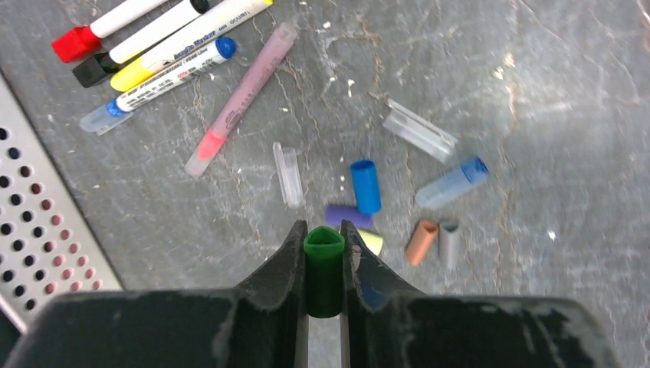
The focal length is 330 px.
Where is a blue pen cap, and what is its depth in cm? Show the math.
Pixel: (364, 170)
Edge pixels: (361, 160), (370, 215)
Apparent span = √((370 - 361)² + (215 - 160)²) = 56 px
Actual span ≈ 3.4 cm
Distance from the camera = focal length × actual span / apparent span = 330 × 3.4 / 56 = 20.0 cm
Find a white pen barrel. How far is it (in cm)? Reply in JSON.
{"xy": [104, 27], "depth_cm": 18.6}
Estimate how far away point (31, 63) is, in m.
0.223
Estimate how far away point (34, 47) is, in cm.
21.6
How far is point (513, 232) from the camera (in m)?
0.205
